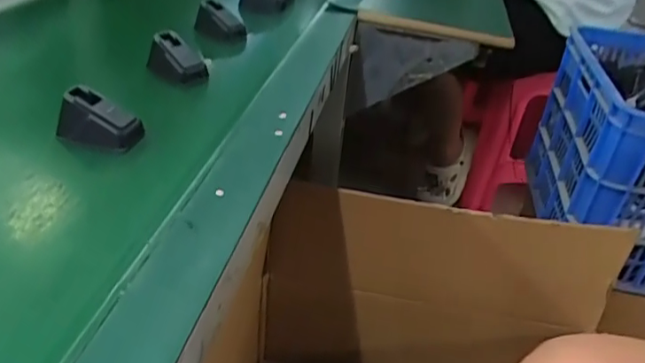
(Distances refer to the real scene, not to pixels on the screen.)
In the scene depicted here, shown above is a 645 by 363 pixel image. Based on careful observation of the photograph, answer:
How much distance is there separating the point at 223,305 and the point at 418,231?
41.3cm

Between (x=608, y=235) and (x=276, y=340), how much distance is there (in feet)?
1.69

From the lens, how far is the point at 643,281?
827 mm

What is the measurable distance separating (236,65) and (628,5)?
941 millimetres

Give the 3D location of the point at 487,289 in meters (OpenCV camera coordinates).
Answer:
(0.232, 0.151, 0.770)

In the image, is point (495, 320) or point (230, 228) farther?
point (495, 320)

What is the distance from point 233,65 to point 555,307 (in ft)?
1.85

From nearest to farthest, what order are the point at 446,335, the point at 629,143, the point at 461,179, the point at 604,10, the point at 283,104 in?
the point at 283,104 < the point at 629,143 < the point at 446,335 < the point at 604,10 < the point at 461,179

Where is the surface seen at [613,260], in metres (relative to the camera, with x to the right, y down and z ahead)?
(0.385, 0.105, 0.725)

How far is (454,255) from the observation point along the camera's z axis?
2.447 feet

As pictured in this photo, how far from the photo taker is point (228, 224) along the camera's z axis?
0.41 meters

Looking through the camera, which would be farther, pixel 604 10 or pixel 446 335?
pixel 604 10

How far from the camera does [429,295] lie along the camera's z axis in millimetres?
798

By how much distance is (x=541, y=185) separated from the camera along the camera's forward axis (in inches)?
39.24

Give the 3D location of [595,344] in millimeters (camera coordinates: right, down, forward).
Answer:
(85, 51, 170)

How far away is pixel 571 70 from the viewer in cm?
90.0

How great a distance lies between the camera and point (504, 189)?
1453 millimetres

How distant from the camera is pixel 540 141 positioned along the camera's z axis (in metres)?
1.03

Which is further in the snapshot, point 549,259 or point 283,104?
point 549,259

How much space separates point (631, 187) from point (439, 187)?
85.6 cm

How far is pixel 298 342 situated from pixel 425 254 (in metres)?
0.28

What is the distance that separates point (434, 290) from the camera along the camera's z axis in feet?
2.59

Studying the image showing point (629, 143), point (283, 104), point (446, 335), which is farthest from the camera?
point (446, 335)
